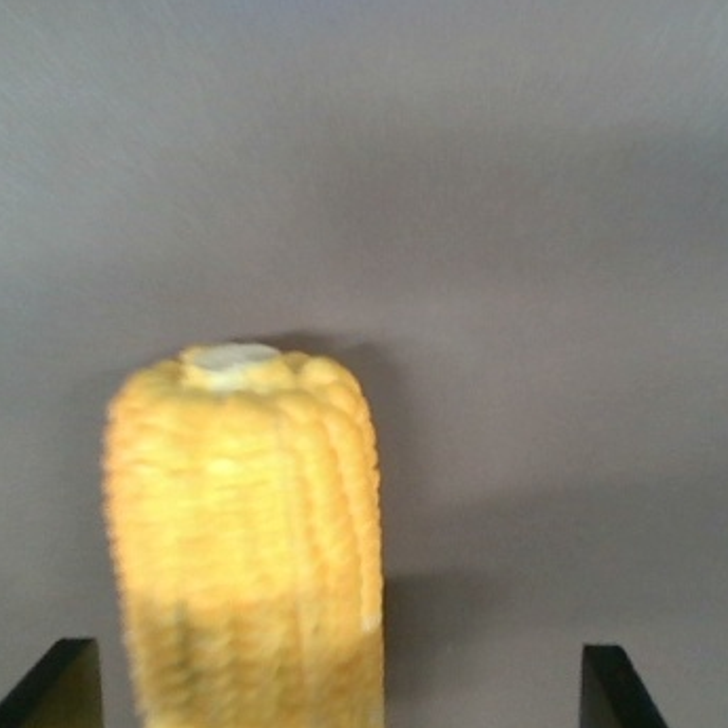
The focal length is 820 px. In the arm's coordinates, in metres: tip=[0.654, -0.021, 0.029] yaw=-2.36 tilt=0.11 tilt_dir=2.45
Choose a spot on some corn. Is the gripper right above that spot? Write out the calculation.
Corn: pixel (239, 446)
Where the gripper would land: (348, 663)
Error right in the picture ≈ -0.016 m
Error up in the picture ≈ 0.050 m
Picture right, in the arm's axes = (cos(yaw), sin(yaw)) = (cos(-2.36), sin(-2.36)) = (-0.710, -0.704)
Picture up, in the arm's axes = (-sin(yaw), cos(yaw)) = (0.704, -0.710)
Move = error right × picture right + error up × picture up = -0.016 × (-0.710, -0.704) + 0.050 × (0.704, -0.710) = (0.047, -0.024) m
New position = tip + move = (0.654, -0.021) + (0.047, -0.024) = (0.701, -0.045) m
Distance to move = √(0.047² + (-0.024)²) = 0.053 m
Lined up (within 0.02 m)? 0.053 ≥ 0.02, so no
